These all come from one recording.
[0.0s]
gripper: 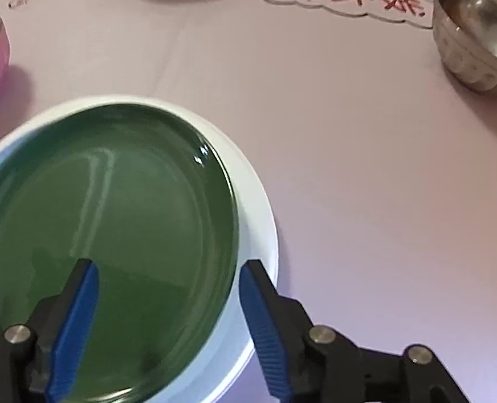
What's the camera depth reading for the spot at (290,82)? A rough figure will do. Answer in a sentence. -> It's roughly 25 cm from the lens.
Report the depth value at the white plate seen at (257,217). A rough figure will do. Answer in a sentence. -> I'd estimate 19 cm.
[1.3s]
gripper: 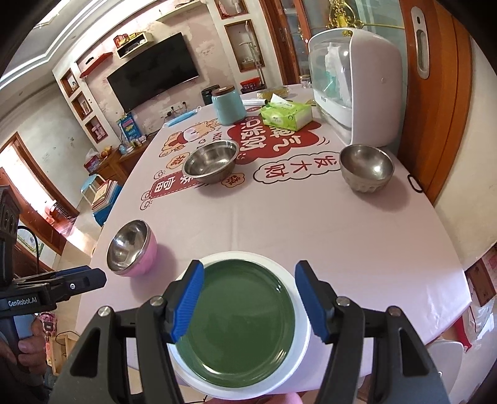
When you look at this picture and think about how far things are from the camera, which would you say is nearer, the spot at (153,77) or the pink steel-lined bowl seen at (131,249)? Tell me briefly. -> The pink steel-lined bowl seen at (131,249), it seems.
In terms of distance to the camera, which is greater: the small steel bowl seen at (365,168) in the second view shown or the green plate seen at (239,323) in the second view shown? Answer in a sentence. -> I'd go with the small steel bowl.
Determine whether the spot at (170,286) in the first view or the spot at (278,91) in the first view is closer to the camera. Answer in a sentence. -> That's the spot at (170,286) in the first view.
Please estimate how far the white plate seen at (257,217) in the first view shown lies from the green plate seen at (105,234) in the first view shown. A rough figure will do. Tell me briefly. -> Estimated: 8 cm.
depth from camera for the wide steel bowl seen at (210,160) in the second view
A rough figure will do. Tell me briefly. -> About 50 cm from the camera.
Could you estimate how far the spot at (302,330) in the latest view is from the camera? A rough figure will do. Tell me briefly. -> 20 cm from the camera.
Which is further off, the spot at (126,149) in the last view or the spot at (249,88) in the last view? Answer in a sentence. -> That would be the spot at (126,149) in the last view.
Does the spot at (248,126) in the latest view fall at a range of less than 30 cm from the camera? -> No.
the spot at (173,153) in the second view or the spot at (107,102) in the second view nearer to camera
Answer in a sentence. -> The spot at (173,153) in the second view is nearer.
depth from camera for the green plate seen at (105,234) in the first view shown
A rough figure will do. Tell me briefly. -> Somewhere near 17 cm.
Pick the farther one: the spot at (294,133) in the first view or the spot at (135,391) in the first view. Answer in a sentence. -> That's the spot at (294,133) in the first view.
